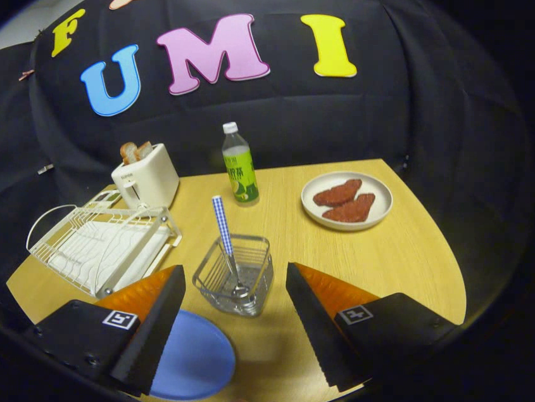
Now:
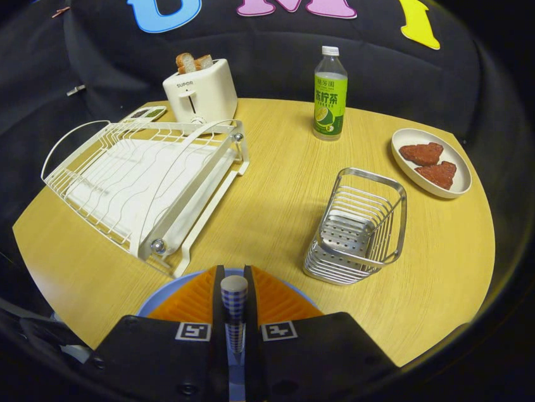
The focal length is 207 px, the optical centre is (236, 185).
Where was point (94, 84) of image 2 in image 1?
[61, 164]
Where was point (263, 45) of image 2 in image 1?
[193, 125]
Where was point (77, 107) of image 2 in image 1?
[49, 185]
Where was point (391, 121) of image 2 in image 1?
[312, 170]
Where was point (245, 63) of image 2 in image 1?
[182, 141]
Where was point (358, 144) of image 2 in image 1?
[274, 202]
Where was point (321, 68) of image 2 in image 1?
[226, 145]
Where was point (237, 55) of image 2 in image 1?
[174, 134]
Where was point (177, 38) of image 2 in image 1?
[125, 121]
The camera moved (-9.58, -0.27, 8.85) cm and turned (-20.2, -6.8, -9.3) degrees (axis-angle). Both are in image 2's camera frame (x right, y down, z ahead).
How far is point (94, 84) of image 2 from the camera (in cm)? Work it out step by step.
Match in image 1: (61, 164)
Lens distortion: too large to triangulate
Estimated depth ≈ 76.3 cm
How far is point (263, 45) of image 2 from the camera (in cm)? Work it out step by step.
Match in image 1: (193, 125)
Lens distortion: too large to triangulate
Estimated depth ≈ 47.2 cm
